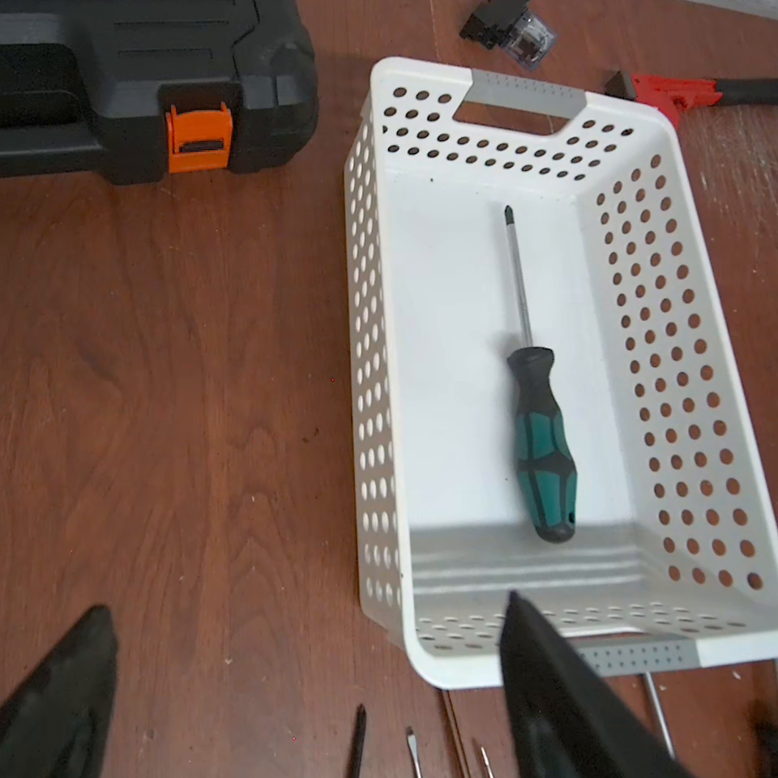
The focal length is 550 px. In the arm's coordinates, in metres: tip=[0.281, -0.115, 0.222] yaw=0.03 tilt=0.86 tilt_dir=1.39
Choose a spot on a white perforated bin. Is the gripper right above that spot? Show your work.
White perforated bin: at (668, 578)
Spot straight below the gripper: (214, 569)
Gap right in the image: about 0.268 m
Gap up in the image: about -0.010 m
Image right, in the arm's axes = (cos(yaw), sin(yaw)) = (cos(0.03), sin(0.03)) = (1.000, 0.030)
Image up, in the arm's axes = (-sin(yaw), cos(yaw)) = (-0.030, 1.000)
Move = gap right * image right + gap up * image up = 0.268 * (1.000, 0.030) + (-0.010) * (-0.030, 1.000) = (0.268, -0.002) m
New position = tip + move = (0.281, -0.115) + (0.268, -0.002) = (0.549, -0.117) m
Length of the move = sqrt(0.268^2 + (-0.002)^2) = 0.268 m
Lined up (within 0.02 m)? 0.268 >= 0.02, so no
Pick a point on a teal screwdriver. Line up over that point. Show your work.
Teal screwdriver: at (549, 476)
Spot straight below the gripper: (214, 569)
Gap right in the image: about 0.188 m
Gap up in the image: about 0.042 m
Image right, in the arm's axes = (cos(yaw), sin(yaw)) = (cos(0.03), sin(0.03)) = (1.000, 0.030)
Image up, in the arm's axes = (-sin(yaw), cos(yaw)) = (-0.030, 1.000)
Move = gap right * image right + gap up * image up = 0.188 * (1.000, 0.030) + 0.042 * (-0.030, 1.000) = (0.187, 0.048) m
New position = tip + move = (0.281, -0.115) + (0.187, 0.048) = (0.468, -0.067) m
Length of the move = sqrt(0.187^2 + 0.048^2) = 0.193 m
Lined up before the move (within 0.02 m)? 0.193 >= 0.02, so no
